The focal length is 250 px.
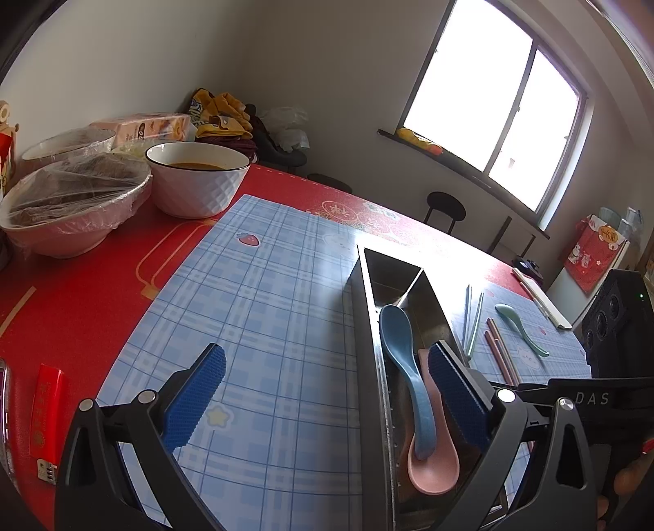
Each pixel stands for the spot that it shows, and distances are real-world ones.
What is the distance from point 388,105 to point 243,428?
1.350 meters

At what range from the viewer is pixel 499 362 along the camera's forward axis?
257 mm

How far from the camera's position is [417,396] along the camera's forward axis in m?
0.164

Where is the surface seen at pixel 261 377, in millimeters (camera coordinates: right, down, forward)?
(-44, 73, 161)

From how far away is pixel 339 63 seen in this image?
91.4 centimetres

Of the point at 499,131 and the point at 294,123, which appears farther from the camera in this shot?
the point at 499,131

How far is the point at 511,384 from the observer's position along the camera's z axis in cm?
22.1

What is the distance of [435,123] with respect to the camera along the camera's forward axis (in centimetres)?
118.0

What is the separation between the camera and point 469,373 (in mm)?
79

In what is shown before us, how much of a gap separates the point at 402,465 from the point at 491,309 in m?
0.354

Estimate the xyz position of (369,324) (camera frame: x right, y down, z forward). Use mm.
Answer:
(34, 41, 190)

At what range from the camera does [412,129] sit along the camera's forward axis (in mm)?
1211

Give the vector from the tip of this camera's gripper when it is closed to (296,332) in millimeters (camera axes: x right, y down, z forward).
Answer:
(-24, 16, 74)

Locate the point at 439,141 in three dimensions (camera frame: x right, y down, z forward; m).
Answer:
(0.679, -0.775, 1.238)

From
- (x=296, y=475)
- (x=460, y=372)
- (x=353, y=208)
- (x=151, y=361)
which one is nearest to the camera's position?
(x=460, y=372)

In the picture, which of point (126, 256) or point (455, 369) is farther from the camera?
point (126, 256)

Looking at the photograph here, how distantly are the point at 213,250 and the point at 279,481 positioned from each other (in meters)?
0.224

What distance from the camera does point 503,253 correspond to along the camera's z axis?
1.478 m

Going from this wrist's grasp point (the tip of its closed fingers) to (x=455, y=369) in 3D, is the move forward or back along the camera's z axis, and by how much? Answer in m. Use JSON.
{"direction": "back", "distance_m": 0.046}

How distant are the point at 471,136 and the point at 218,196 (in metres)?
1.574

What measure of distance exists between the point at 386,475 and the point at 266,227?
30.5 cm

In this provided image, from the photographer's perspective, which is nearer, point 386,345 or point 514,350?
point 386,345

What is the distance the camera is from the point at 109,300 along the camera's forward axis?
15.0 centimetres

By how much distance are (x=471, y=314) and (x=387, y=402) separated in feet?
0.922

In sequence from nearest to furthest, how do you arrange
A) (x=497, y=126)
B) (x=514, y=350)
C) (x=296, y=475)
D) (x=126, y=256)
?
(x=296, y=475), (x=126, y=256), (x=514, y=350), (x=497, y=126)

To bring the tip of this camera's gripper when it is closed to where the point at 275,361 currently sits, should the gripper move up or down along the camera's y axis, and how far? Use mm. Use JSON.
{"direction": "down", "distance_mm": 31}

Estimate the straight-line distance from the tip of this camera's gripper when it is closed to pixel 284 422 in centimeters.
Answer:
6.8
